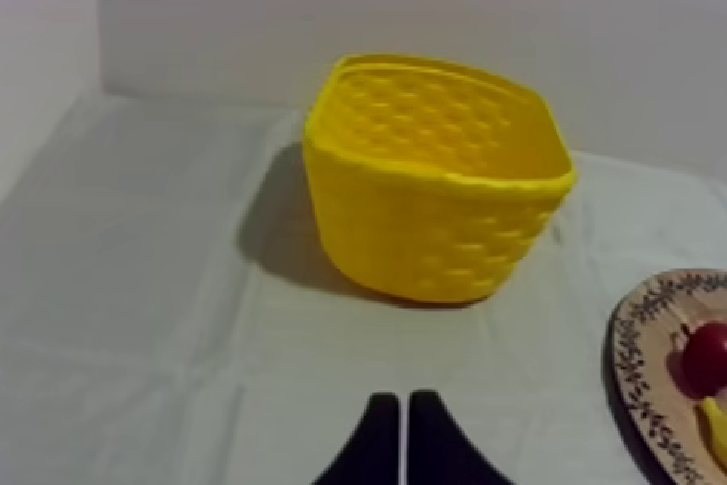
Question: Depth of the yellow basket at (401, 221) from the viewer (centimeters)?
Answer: 37.6 centimeters.

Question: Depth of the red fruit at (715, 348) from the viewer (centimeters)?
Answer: 38.1 centimeters.

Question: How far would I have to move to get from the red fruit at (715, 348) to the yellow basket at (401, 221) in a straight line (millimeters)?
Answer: 244 millimeters.

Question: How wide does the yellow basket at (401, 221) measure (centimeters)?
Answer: 16.9 centimeters.

